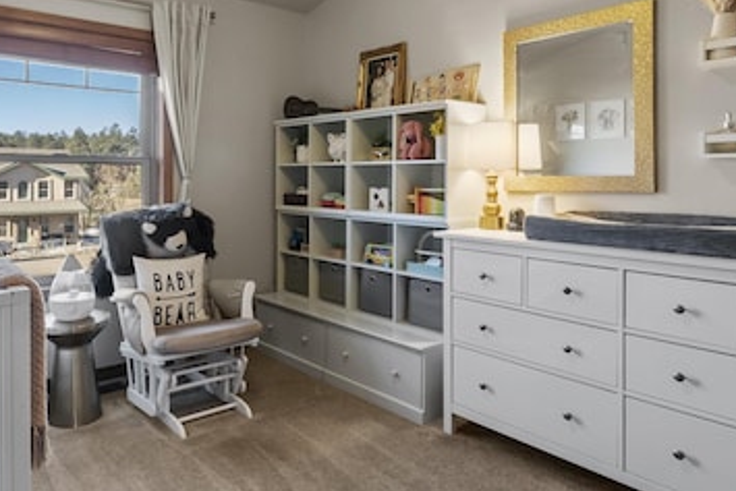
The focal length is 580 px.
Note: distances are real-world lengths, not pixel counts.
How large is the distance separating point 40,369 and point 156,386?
1.36 metres

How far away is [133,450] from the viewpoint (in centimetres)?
247

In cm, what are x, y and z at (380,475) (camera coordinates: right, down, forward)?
(2, 88, 245)

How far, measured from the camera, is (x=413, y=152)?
3108 mm

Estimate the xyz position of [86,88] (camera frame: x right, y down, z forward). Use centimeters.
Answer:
(-161, -89, 304)

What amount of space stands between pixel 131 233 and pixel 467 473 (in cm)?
184

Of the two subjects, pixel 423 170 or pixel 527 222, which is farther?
pixel 423 170

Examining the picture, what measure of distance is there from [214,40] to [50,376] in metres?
2.17

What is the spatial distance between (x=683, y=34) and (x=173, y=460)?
267 cm

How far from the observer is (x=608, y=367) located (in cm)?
235

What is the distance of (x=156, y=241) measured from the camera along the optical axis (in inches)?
113

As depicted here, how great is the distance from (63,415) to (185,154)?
1.56 metres

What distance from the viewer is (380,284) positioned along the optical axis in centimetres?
338

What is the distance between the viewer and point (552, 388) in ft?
8.24

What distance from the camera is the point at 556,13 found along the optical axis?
280cm

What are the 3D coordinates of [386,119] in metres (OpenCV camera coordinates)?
(0.09, -0.75, 3.42)

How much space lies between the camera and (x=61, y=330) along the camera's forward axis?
8.27 feet

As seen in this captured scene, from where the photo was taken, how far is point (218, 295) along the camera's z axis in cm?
306

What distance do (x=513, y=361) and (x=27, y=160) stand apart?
8.45 ft

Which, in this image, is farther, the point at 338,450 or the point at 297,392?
the point at 297,392
